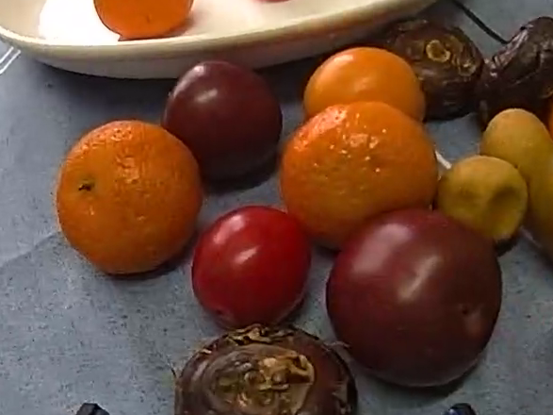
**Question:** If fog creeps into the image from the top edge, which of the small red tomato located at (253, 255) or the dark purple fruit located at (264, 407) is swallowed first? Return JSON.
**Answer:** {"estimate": "the small red tomato"}

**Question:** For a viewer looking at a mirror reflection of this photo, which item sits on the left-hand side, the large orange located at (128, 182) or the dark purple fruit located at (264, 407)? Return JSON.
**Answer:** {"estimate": "the dark purple fruit"}

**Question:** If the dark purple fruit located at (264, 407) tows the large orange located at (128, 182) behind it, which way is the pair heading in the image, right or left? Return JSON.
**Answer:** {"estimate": "right"}

